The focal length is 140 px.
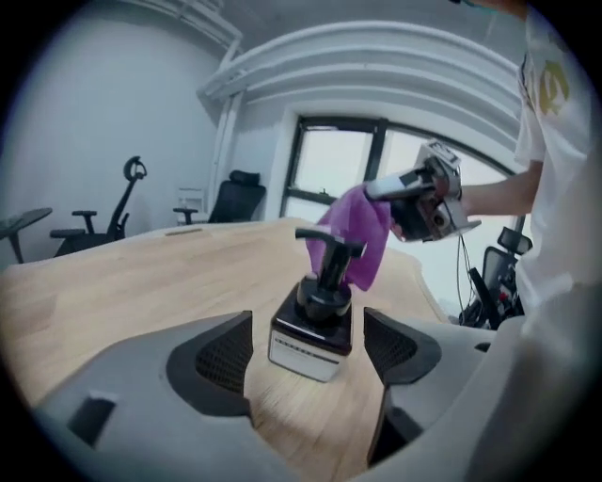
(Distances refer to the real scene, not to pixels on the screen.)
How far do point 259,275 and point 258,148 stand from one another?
5.264 feet

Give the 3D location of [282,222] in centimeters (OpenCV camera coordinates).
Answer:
(-12.1, -9.5, 71.2)

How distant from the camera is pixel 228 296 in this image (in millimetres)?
182

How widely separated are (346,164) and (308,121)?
2.170 feet

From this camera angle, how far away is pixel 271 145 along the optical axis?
1.279 metres

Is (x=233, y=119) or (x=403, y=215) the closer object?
(x=403, y=215)

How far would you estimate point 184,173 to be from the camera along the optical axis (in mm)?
1335

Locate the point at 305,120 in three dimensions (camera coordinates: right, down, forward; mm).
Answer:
(-16, -1361, 1313)

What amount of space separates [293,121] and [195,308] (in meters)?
1.779

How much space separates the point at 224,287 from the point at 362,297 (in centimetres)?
24.6

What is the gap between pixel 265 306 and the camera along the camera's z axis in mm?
185

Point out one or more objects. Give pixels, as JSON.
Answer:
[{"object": "soap dispenser", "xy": [313, 340]}]

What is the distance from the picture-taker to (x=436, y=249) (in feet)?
3.369

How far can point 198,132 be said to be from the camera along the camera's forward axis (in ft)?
4.146

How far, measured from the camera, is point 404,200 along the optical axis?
183mm

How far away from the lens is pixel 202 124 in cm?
125.3

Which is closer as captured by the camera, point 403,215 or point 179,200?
point 403,215

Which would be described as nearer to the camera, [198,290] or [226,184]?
[198,290]
